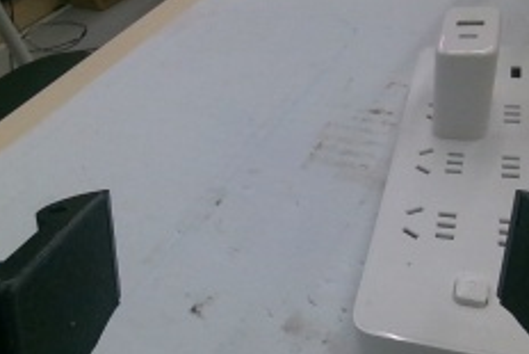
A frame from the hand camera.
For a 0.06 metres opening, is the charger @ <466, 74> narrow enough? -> yes
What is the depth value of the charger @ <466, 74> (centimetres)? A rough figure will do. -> 23 centimetres
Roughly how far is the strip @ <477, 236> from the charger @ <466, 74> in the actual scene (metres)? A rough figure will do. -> 0.08 metres
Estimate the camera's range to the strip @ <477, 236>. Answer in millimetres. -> 211 millimetres
